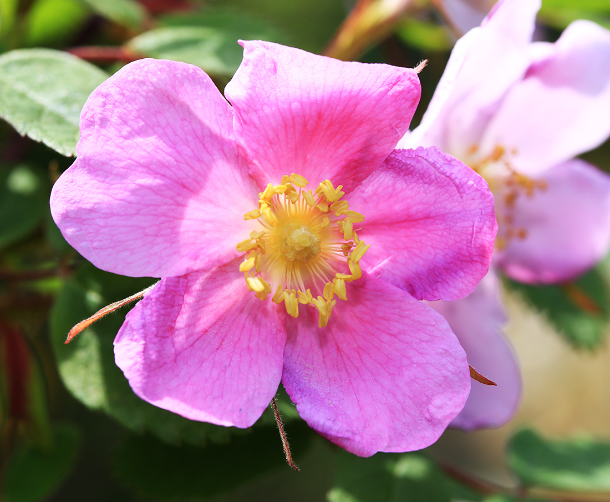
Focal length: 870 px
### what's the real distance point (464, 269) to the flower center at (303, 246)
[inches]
approx 0.8 in

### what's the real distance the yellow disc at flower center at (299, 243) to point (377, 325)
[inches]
approx 0.5 in

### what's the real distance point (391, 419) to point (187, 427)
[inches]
approx 1.0 in

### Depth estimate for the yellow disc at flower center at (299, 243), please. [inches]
The camera is 4.0 in from the yellow disc at flower center at (299, 243).

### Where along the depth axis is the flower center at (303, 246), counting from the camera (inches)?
Somewhere near 4.0 in.

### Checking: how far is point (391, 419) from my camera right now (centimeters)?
I'd estimate 9.2 cm.

